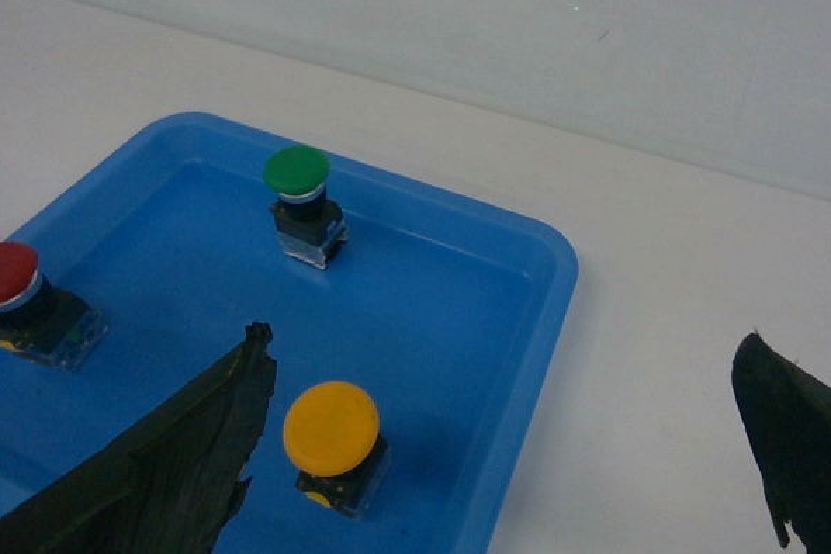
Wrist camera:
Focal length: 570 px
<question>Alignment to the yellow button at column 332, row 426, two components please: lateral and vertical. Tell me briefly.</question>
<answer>Slide 0.057 m left and 0.110 m down.</answer>
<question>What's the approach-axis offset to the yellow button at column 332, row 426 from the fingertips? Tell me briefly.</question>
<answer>Roughly 0.079 m ahead of the tips.</answer>
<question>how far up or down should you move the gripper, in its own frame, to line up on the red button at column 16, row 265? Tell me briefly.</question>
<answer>Shift 0.082 m down.</answer>
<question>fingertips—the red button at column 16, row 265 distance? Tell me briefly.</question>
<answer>0.282 m away.</answer>
